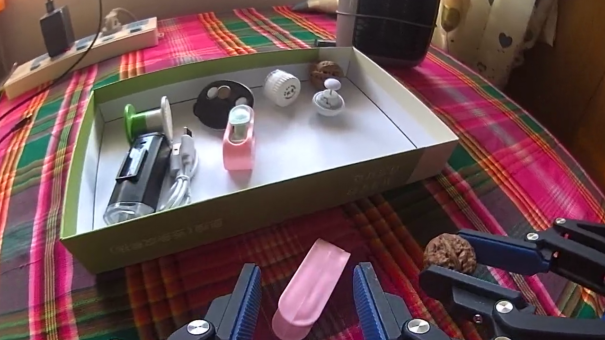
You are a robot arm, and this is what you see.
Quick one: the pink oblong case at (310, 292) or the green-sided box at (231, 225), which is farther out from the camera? The green-sided box
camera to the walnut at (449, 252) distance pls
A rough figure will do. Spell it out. One hundred thirty-one millimetres
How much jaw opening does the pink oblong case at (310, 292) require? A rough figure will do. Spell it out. Eighteen millimetres
